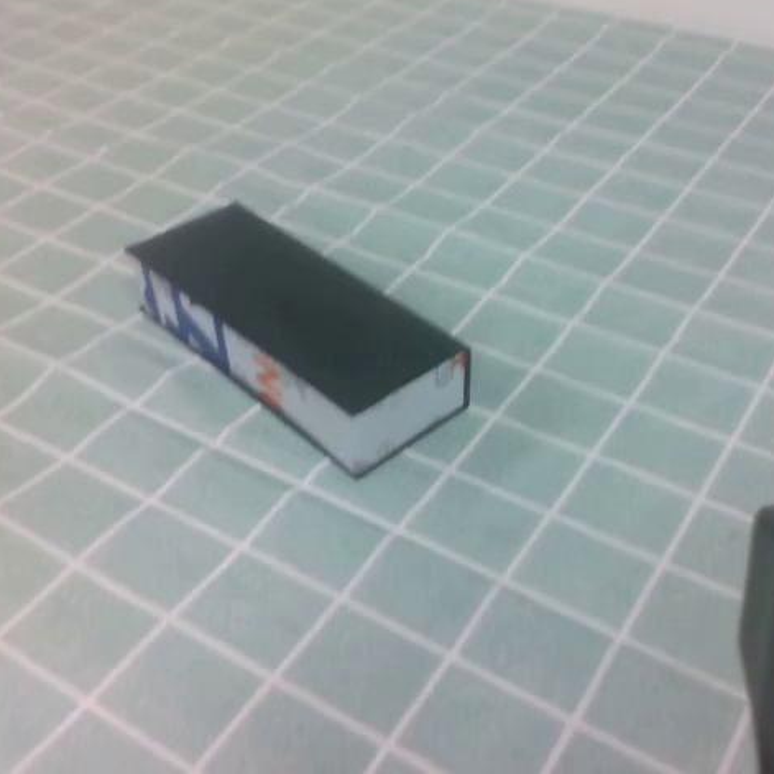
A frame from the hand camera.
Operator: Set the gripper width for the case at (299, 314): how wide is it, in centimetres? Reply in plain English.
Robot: The width of the case at (299, 314) is 7.4 cm.
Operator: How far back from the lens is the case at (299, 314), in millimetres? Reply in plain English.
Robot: The distance between the lens and the case at (299, 314) is 450 mm.
